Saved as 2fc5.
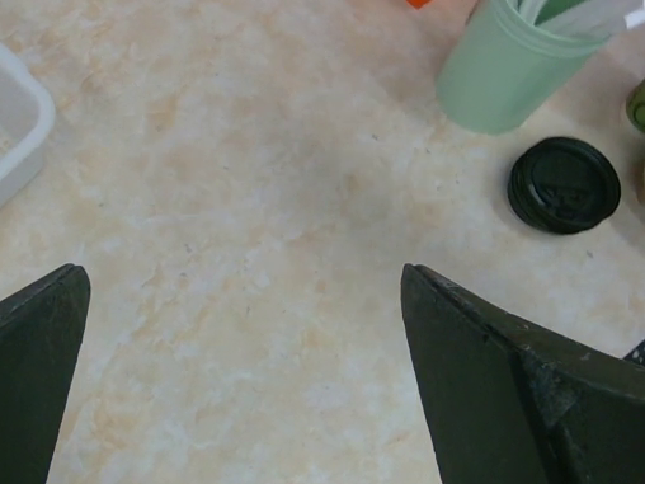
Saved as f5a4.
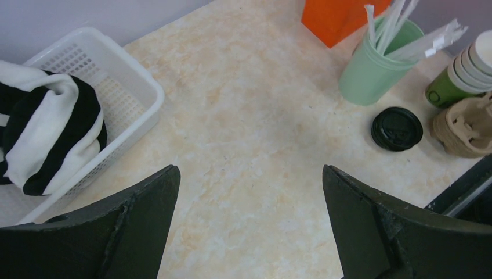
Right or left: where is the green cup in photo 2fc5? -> right
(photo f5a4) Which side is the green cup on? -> right
